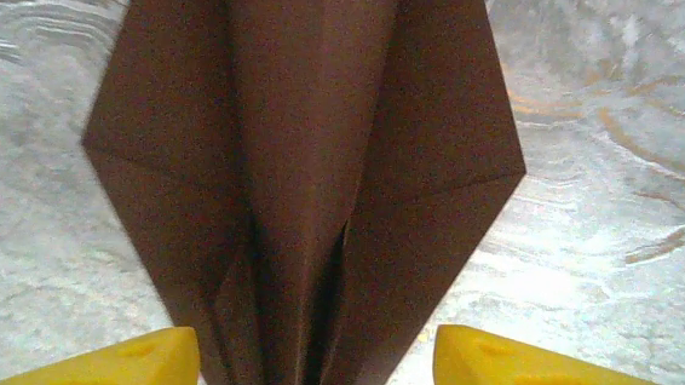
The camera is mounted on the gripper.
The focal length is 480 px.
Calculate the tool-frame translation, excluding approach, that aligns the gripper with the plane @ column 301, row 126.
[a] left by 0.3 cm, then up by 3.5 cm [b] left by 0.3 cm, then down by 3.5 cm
[a]
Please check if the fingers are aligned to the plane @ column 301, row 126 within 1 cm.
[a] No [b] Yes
[a]
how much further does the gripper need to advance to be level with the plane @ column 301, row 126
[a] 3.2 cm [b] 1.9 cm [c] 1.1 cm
[a]
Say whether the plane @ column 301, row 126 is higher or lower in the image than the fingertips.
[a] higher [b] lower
[a]
